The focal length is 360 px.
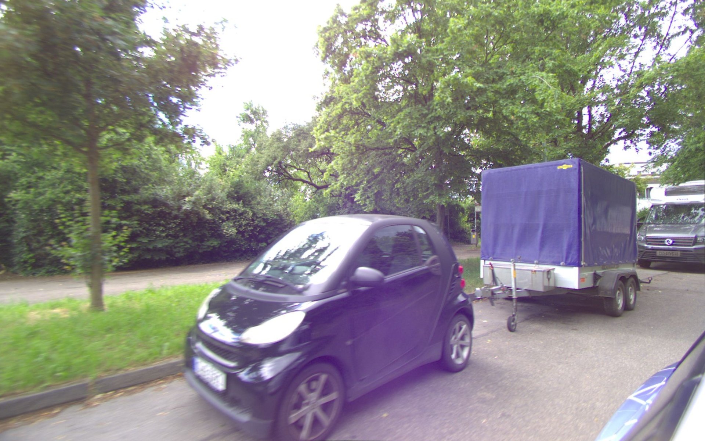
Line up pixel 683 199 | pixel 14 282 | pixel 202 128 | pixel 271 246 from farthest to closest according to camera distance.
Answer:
pixel 683 199 > pixel 14 282 > pixel 202 128 > pixel 271 246

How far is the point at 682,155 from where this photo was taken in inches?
944

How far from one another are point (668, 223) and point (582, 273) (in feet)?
31.0

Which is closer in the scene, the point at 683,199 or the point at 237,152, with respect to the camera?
the point at 683,199

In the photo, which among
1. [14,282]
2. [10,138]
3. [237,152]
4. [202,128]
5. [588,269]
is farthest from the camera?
[237,152]

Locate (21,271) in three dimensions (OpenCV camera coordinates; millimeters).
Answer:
(-9686, 1574, 10833)

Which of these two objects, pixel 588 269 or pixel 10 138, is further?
pixel 588 269

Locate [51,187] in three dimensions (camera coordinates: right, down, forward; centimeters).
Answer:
(-881, -82, 1082)

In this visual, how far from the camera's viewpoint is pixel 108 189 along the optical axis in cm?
1216

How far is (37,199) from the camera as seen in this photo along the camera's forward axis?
10.3 meters

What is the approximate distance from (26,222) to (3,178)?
104 inches

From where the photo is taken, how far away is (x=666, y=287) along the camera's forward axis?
26.9ft

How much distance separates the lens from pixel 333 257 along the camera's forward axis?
4.30 metres

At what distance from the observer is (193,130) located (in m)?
6.24

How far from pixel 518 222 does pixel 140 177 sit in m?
12.6

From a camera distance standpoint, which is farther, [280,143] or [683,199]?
[280,143]

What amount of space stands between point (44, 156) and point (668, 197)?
1717cm

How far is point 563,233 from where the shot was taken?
18.0 feet

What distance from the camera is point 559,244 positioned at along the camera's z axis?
5.53 m

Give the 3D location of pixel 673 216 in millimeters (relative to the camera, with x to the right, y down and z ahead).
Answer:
(11685, 14, 13079)

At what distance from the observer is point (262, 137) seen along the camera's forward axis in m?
22.8

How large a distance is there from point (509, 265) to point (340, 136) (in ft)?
17.2

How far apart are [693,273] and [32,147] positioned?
50.6ft
